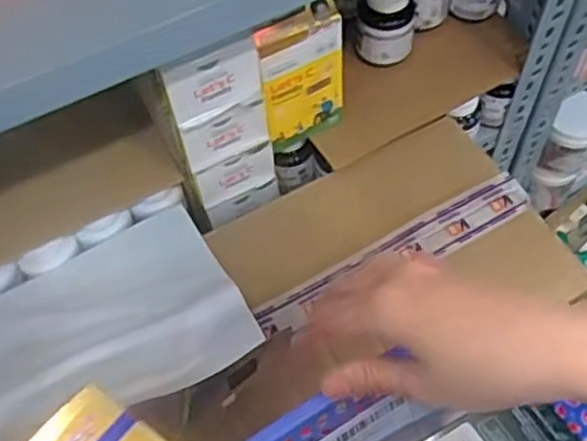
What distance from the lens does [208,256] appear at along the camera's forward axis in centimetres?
61.4

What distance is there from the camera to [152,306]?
1.941 feet

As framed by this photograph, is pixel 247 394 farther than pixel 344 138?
No

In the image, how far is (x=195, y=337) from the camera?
55.1cm

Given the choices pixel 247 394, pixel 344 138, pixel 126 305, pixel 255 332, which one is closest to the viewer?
pixel 247 394

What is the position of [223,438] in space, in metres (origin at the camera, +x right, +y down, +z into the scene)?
(-0.046, 0.142, 0.462)

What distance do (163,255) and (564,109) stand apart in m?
0.59

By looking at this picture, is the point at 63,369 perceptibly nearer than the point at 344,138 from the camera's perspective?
Yes

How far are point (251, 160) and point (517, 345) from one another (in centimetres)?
39.4

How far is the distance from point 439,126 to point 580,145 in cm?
36.4

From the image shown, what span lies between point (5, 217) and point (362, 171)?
338 mm

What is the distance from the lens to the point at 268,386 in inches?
18.58

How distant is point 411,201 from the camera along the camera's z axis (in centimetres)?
63.3

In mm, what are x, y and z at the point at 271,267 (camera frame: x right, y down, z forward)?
(-19, 41, 616)

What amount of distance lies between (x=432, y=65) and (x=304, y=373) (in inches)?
14.74

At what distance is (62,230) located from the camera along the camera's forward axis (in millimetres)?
699

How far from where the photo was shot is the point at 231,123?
590 millimetres

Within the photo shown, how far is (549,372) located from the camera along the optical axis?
28.5 cm

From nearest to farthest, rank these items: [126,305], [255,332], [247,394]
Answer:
[247,394] < [255,332] < [126,305]

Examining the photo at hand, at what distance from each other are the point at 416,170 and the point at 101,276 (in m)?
0.30

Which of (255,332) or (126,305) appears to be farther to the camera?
(126,305)

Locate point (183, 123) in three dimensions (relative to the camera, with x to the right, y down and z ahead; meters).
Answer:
(-0.087, -0.077, 0.563)

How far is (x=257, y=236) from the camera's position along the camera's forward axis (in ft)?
2.07
